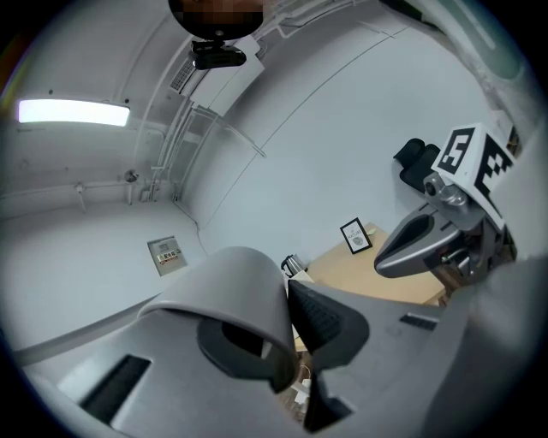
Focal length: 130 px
At what distance from the camera does point x=207, y=217 appear?
(a) 2.0 m
(b) 0.9 m
a
which one closer to camera, point x=214, y=214 or point x=308, y=151?
(a) point x=214, y=214
(b) point x=308, y=151
b
Which sits further from the lens, point x=290, y=158 or point x=214, y=172?
(a) point x=214, y=172
(b) point x=290, y=158
a
From this vantage point, how far off is point x=205, y=166?
(a) 1.8 m
(b) 1.2 m
a
Depth estimate for point x=169, y=152, please.
(a) 0.8 m
(b) 1.5 m
(c) 0.4 m
b
what's the real distance point x=169, y=152 to point x=207, y=217
(a) 2.3 m
(b) 1.2 m
(c) 4.5 m
b
